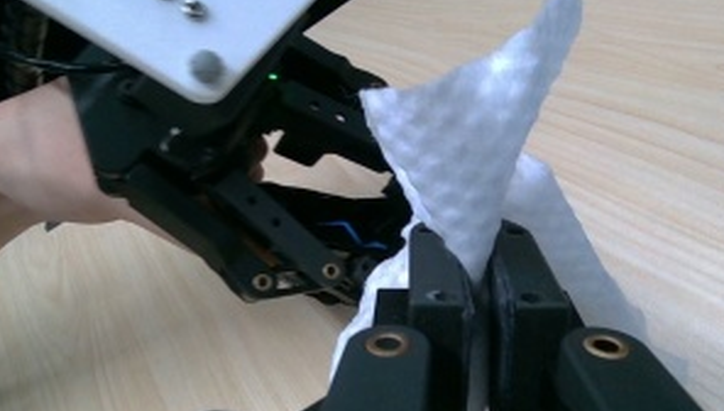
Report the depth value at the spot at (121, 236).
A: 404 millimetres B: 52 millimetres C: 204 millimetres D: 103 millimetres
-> A
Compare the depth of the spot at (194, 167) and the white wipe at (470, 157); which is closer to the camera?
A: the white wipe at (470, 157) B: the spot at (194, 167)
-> A
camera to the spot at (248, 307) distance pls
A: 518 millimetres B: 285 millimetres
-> B
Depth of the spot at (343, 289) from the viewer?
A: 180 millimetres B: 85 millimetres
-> A
